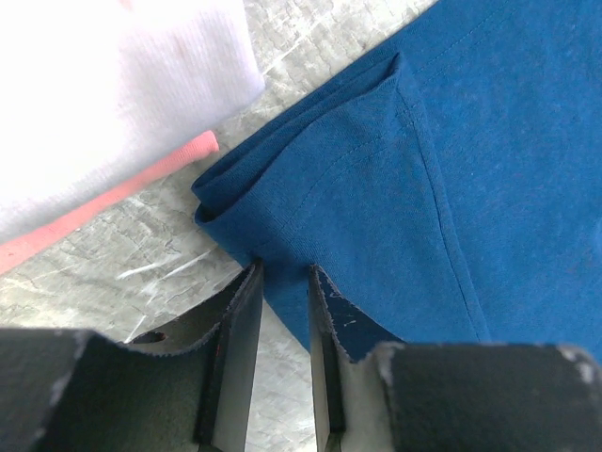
How far do the arm's fingertips sit from the blue cloth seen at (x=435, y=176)? -> 3.4 in
